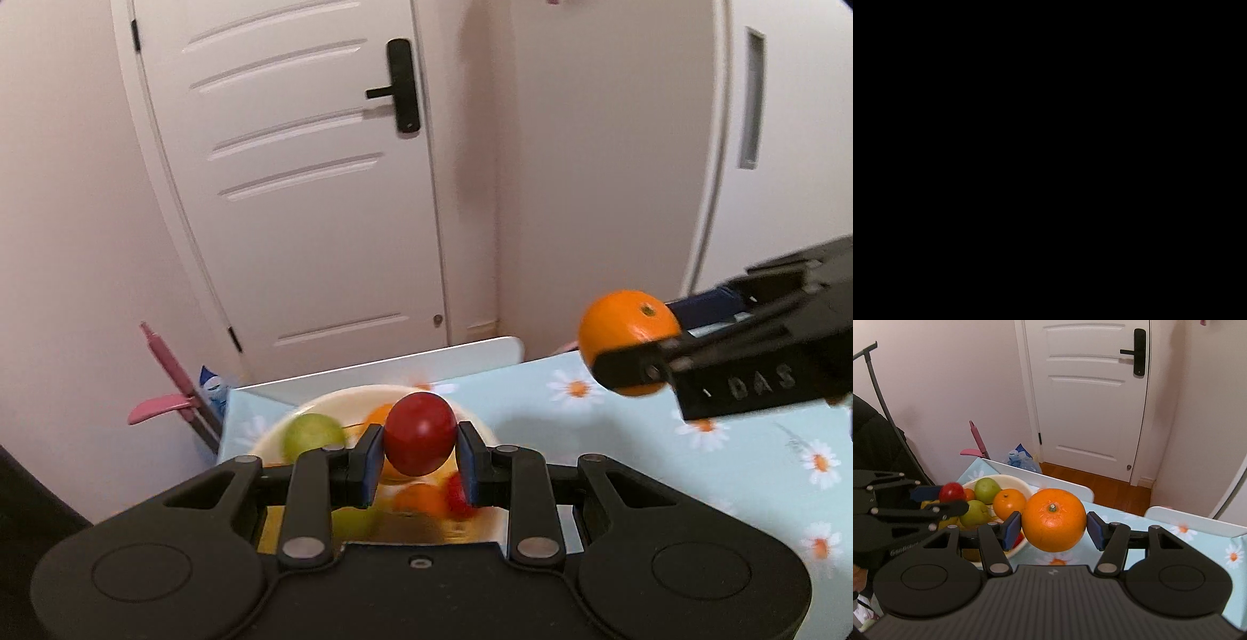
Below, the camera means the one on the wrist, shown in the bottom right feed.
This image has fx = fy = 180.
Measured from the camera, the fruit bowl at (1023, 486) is 35.3 cm away.
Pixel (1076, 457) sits 146.9 cm from the camera.
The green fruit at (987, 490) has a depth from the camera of 33.6 cm.
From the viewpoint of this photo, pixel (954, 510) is 16.2 cm away.
